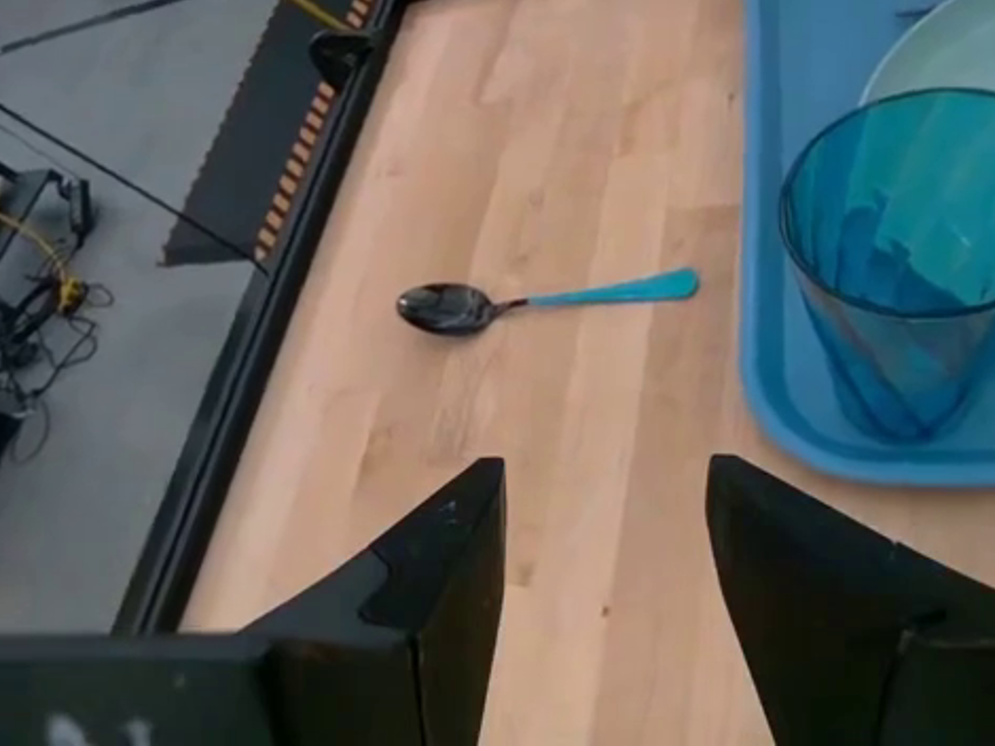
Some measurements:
Tell me whether the spoon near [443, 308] is left or right of the end effector.
The answer is left.
Tell me the up/down offset of the cup relative to the end effector's line of sight in the wrist image.
A correction of 3.3 cm up.
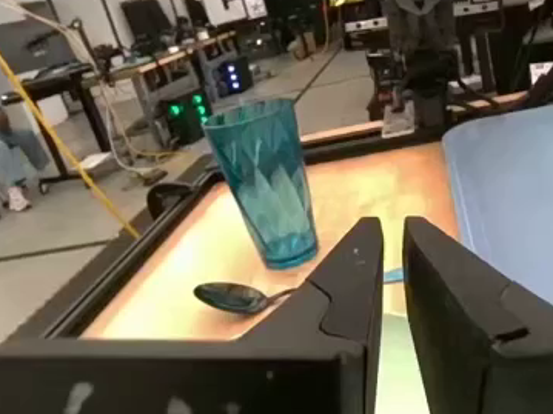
Tell me whether the cup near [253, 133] is left or right of the end effector.
The answer is left.
Tell me the up/down offset of the spoon near [236, 299] relative to the end effector's line of sight in the wrist image.
A correction of 20.7 cm down.
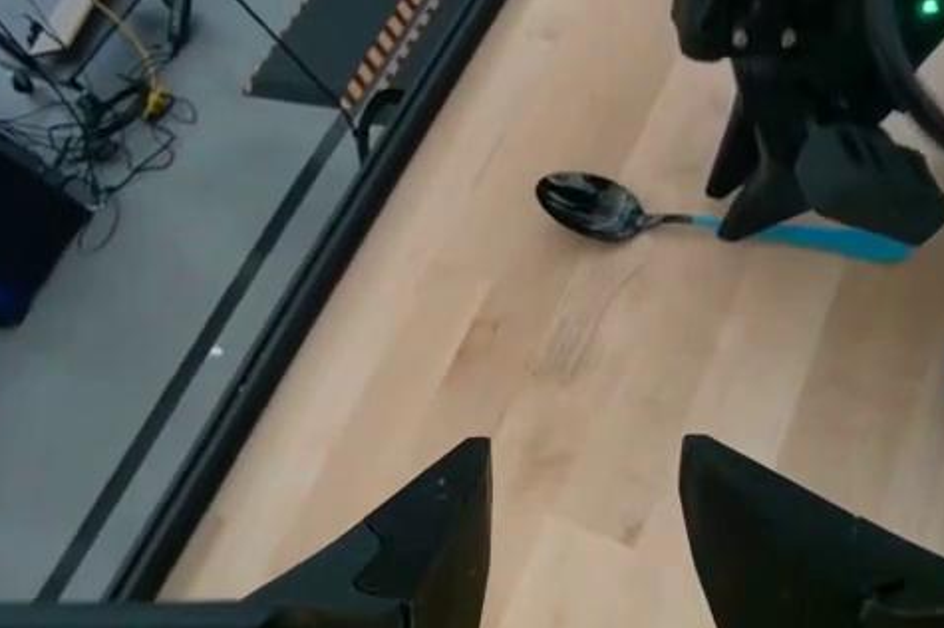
Tell me whether the spoon near [591, 203] is left or right of the end effector.
The answer is right.
Tell me the up/down offset of the spoon near [591, 203] relative to the end effector's line of sight in the wrist image.
A correction of 1.3 cm up.
